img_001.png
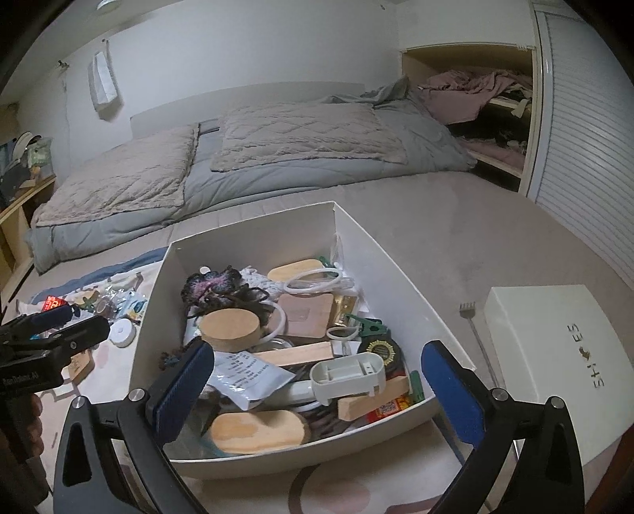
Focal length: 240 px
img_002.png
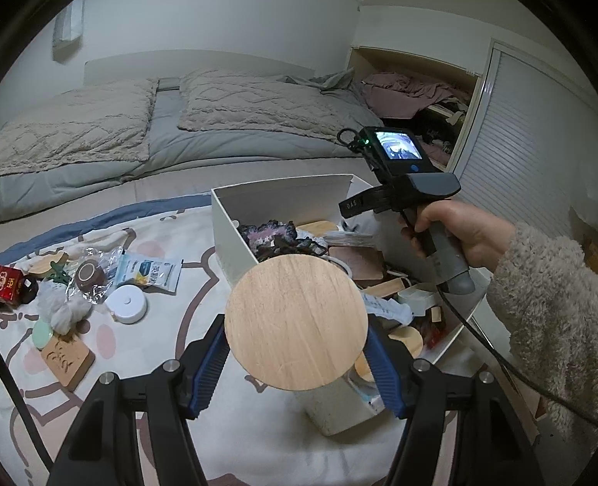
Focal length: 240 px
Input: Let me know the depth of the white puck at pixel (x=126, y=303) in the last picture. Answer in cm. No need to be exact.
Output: 23 centimeters
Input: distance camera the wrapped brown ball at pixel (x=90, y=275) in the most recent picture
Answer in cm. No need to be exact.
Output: 22 centimeters
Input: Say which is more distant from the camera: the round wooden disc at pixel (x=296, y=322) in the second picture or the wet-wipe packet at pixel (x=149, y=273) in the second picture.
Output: the wet-wipe packet
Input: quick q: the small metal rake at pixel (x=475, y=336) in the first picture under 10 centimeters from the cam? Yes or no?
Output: no
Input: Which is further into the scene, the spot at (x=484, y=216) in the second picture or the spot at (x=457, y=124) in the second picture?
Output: the spot at (x=457, y=124) in the second picture
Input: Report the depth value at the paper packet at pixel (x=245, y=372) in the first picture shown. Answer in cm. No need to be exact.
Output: 19 centimeters
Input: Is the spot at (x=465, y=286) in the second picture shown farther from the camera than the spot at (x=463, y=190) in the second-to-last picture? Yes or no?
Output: no
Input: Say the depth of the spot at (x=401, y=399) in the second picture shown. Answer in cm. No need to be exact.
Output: 6 centimeters
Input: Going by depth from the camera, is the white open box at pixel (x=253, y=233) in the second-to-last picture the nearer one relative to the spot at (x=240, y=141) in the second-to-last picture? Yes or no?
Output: yes
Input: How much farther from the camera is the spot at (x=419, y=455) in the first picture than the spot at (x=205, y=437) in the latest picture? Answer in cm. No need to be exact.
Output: 2 centimeters
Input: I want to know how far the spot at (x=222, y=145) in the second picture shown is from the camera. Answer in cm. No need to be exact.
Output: 66 centimeters
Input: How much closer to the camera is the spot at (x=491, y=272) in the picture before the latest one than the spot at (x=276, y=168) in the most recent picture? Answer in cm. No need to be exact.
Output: 32 centimeters
